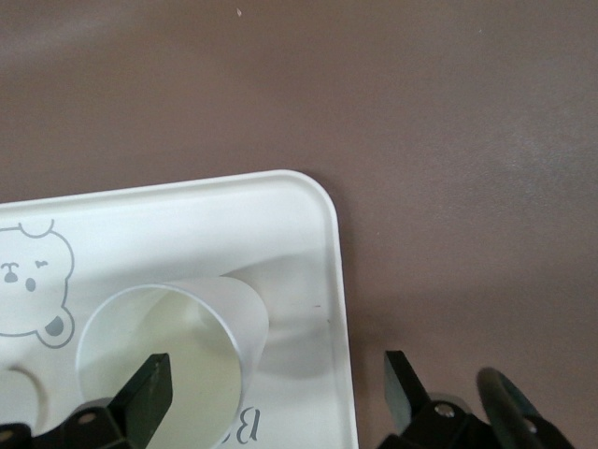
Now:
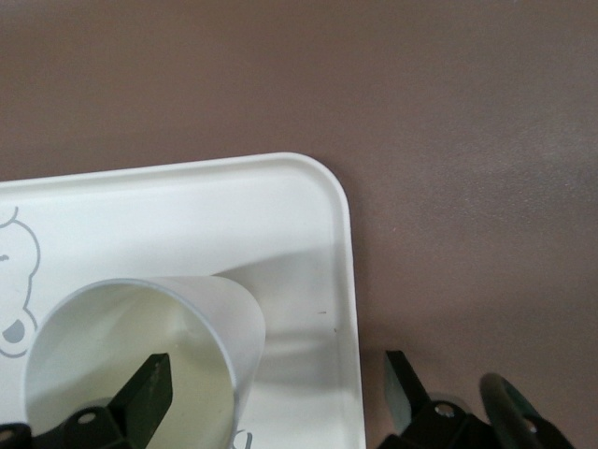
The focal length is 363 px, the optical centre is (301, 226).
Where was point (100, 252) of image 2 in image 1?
[125, 257]
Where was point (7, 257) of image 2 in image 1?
[46, 263]
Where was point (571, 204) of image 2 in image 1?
[531, 208]
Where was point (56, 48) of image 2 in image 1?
[79, 79]
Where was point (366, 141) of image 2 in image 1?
[352, 157]
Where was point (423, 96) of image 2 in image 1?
[401, 116]
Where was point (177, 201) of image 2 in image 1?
[189, 212]
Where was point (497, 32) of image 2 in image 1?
[466, 57]
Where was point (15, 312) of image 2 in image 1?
[54, 310]
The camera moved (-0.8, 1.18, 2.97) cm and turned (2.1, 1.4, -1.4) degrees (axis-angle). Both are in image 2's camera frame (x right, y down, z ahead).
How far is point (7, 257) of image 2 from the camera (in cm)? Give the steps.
Same point in image 1: (46, 263)
Lens distortion: small
With the camera's turn undone = (46, 263) rotated by (-2.1, -1.4, 1.4) degrees = (30, 271)
Shift in x = 30 - 7 = 23 px
Pixels from centre = 30 - 301 = -271 px
Depth = (focal length · move right - pixels from centre · move ahead) / shift = (363 · (-0.8) - (-271) · 2.97) / 23 = (-290.4 - (-804.87)) / 23 = 514.47 / 23 = 22.4 cm
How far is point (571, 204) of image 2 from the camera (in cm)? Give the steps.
Same point in image 1: (531, 208)
Lens distortion: small
With the camera's turn undone = (531, 208) rotated by (-2.1, -1.4, 1.4) degrees = (519, 227)
Shift in x = 519 - 571 = -52 px
Pixels from centre = 519 - 301 = 218 px
Depth = (focal length · move right - pixels from centre · move ahead) / shift = (363 · (-0.8) - 218 · 2.97) / (-52) = (-290.4 - 647.46) / (-52) = -937.86 / (-52) = 18.0 cm
